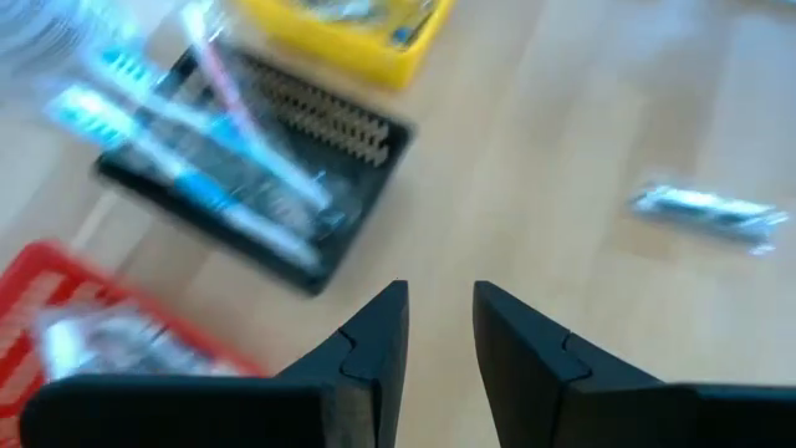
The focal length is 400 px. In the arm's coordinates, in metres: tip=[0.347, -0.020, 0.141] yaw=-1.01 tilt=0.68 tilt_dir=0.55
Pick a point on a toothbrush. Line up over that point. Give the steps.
Toothbrush: at (81, 110)
Spot straight below the gripper: (418, 335)
Offset right in the image ≈ -0.181 m
Offset up in the image ≈ 0.111 m
Image right, in the arm's axes = (cos(yaw), sin(yaw)) = (cos(-1.01), sin(-1.01)) = (0.532, -0.847)
Image up, in the arm's axes = (-sin(yaw), cos(yaw)) = (0.847, 0.532)
Move = offset right × image right + offset up × image up = -0.181 × (0.532, -0.847) + 0.111 × (0.847, 0.532) = (-0.002, 0.212) m
New position = tip + move = (0.347, -0.020) + (-0.002, 0.212) = (0.345, 0.192) m
Distance to move = √((-0.002)² + 0.212²) = 0.212 m
Already lined up (within 0.02 m)? 0.212 ≥ 0.02, so no
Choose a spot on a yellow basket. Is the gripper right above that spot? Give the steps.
Yellow basket: at (357, 49)
Spot straight below the gripper: (418, 335)
Offset right in the image ≈ -0.038 m
Offset up in the image ≈ 0.178 m
Image right, in the arm's axes = (cos(yaw), sin(yaw)) = (cos(-1.01), sin(-1.01)) = (0.532, -0.847)
Image up, in the arm's axes = (-sin(yaw), cos(yaw)) = (0.847, 0.532)
Move = offset right × image right + offset up × image up = -0.038 × (0.532, -0.847) + 0.178 × (0.847, 0.532) = (0.131, 0.127) m
New position = tip + move = (0.347, -0.020) + (0.131, 0.127) = (0.478, 0.107) m
Distance to move = √(0.131² + 0.127²) = 0.182 m
Lined up (within 0.02 m)? 0.182 ≥ 0.02, so no
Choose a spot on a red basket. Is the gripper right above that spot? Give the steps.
Red basket: at (47, 279)
Spot straight below the gripper: (418, 335)
Offset right in the image ≈ -0.212 m
Offset up in the image ≈ 0.028 m
Image right, in the arm's axes = (cos(yaw), sin(yaw)) = (cos(-1.01), sin(-1.01)) = (0.532, -0.847)
Image up, in the arm's axes = (-sin(yaw), cos(yaw)) = (0.847, 0.532)
Move = offset right × image right + offset up × image up = -0.212 × (0.532, -0.847) + 0.028 × (0.847, 0.532) = (-0.089, 0.194) m
New position = tip + move = (0.347, -0.020) + (-0.089, 0.194) = (0.258, 0.174) m
Distance to move = √((-0.089)² + 0.194²) = 0.213 m
Lined up (within 0.02 m)? 0.213 ≥ 0.02, so no
